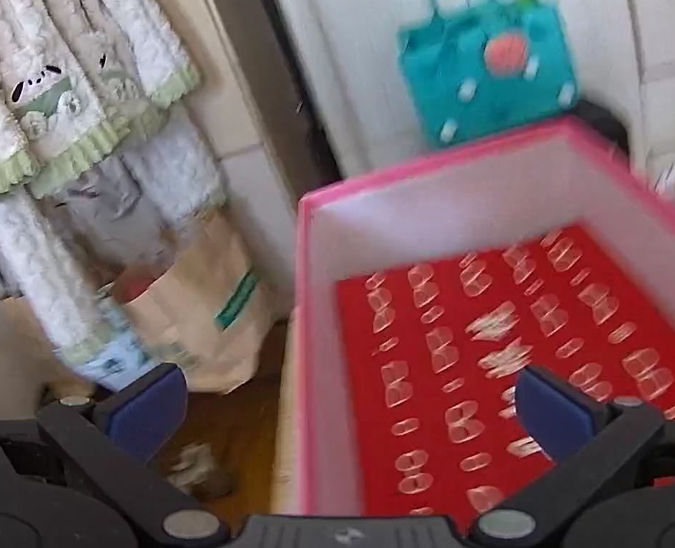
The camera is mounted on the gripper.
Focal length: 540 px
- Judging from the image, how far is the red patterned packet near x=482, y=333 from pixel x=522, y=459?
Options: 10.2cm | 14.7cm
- 10.2cm
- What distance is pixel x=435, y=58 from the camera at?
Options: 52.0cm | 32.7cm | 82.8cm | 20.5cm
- 82.8cm
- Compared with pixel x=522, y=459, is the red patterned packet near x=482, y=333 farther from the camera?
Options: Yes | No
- Yes
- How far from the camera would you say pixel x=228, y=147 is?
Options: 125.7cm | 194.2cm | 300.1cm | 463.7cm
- 125.7cm
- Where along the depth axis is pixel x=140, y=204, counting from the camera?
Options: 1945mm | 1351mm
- 1351mm
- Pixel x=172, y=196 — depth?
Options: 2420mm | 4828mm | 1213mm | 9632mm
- 1213mm
